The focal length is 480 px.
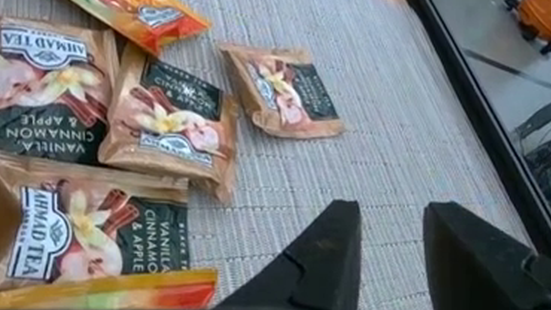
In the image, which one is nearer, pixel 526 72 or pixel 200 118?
pixel 200 118

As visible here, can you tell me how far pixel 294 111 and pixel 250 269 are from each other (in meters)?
0.105

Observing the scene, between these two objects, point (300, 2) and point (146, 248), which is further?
point (300, 2)

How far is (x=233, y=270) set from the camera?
218mm

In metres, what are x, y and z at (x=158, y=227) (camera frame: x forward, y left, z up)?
(0.206, 0.046, -0.029)

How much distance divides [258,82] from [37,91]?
0.373ft

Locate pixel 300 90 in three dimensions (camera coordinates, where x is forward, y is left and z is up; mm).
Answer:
(303, -16, 41)

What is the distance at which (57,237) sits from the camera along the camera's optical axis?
17.8 centimetres

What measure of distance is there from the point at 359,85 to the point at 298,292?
303 millimetres

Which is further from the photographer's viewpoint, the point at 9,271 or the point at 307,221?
the point at 307,221

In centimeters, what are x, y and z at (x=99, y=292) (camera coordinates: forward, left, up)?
(17.2, 5.8, -4.5)

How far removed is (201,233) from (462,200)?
8.21 inches

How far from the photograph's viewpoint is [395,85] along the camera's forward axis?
38.1 cm

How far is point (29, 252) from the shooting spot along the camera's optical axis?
170 millimetres

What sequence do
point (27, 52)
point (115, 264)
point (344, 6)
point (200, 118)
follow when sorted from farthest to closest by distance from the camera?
point (344, 6) → point (200, 118) → point (27, 52) → point (115, 264)

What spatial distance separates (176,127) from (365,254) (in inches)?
4.75

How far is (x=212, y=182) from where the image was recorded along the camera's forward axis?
230mm

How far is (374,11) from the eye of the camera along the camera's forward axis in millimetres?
433

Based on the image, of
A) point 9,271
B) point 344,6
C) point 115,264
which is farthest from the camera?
point 344,6

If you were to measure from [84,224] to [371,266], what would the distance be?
14.7 centimetres

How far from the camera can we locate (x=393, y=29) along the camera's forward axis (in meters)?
0.435

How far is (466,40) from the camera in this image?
279.4cm

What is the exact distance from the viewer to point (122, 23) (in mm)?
248
